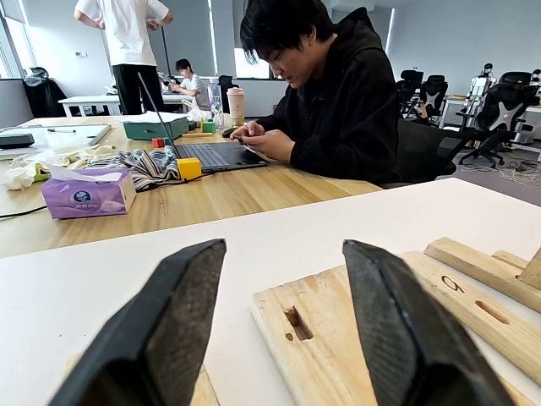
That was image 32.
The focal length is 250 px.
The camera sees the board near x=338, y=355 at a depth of 7.8 inches.
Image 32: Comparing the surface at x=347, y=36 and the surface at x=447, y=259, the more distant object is the surface at x=347, y=36.
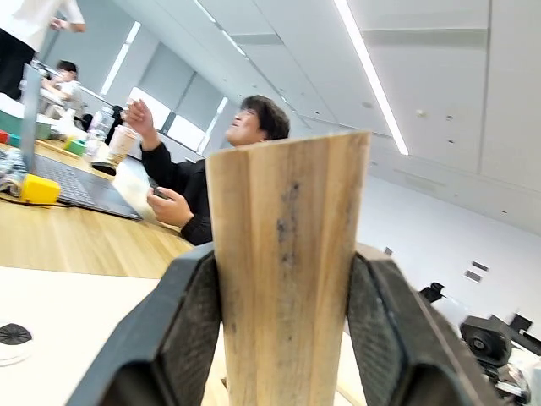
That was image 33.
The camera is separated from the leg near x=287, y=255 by 2.9 inches.
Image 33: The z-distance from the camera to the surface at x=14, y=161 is 21.2 inches.
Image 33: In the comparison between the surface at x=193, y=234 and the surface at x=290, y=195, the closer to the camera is the surface at x=290, y=195.
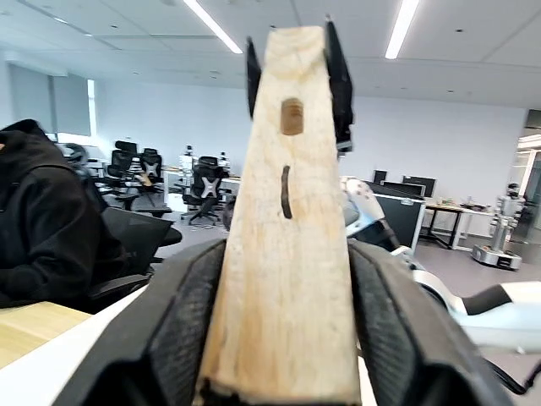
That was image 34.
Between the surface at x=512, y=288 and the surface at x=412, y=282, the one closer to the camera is the surface at x=412, y=282.
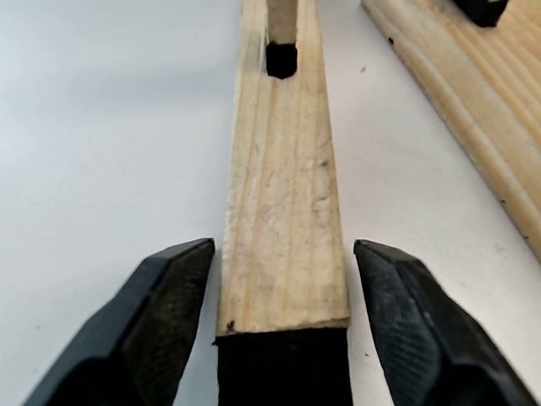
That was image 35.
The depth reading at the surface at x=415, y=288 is 2.4 inches.
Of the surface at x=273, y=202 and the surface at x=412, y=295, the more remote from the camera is the surface at x=273, y=202.
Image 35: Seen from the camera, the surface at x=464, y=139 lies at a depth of 5.2 inches.
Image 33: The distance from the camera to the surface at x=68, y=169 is 29.1 inches.
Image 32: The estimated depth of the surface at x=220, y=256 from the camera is 3.7 inches.
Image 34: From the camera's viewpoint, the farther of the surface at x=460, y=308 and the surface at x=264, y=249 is the surface at x=460, y=308.
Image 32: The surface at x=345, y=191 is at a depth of 21.9 inches.
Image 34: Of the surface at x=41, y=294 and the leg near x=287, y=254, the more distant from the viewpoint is the surface at x=41, y=294.
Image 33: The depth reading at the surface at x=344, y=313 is 3.3 inches.
